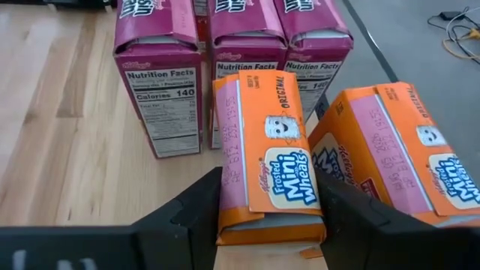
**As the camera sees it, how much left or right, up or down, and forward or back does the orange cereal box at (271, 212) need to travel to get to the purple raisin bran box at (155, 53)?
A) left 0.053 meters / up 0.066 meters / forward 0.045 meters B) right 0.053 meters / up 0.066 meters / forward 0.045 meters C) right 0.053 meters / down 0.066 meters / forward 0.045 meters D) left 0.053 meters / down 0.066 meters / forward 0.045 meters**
A)

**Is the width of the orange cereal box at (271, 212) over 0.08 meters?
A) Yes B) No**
B)

